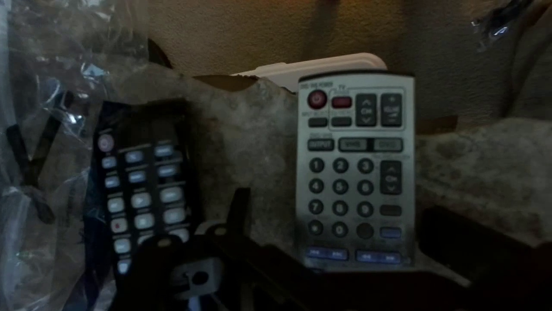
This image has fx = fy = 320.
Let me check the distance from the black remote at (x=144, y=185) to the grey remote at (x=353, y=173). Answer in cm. 9.5
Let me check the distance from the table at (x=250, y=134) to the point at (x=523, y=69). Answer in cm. 69.8
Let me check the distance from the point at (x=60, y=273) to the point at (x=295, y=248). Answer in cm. 11.9
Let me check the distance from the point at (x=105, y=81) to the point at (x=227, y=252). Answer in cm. 11.4
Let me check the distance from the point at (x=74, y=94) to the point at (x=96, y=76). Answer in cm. 1.3
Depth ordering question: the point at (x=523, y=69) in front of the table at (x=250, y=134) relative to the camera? no
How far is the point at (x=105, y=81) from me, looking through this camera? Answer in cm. 16.0
